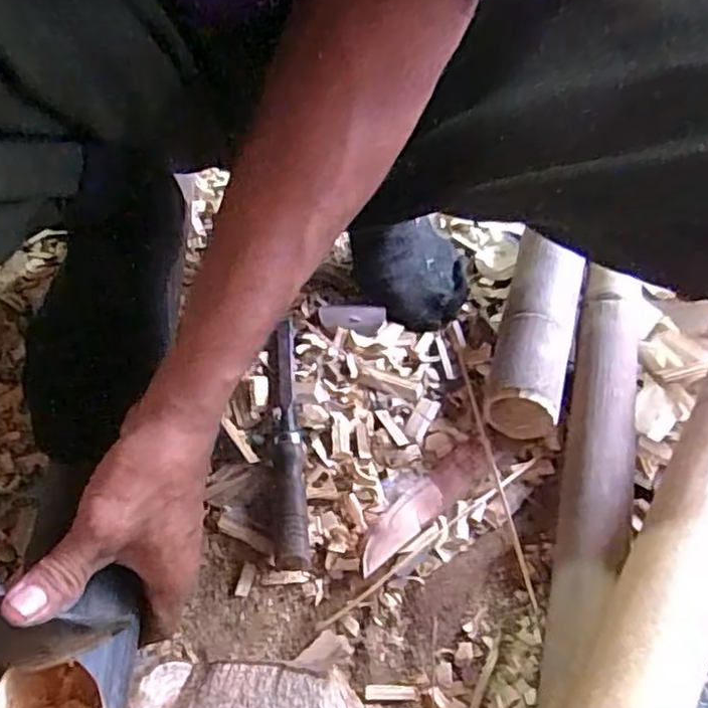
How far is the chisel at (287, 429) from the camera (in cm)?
52.8
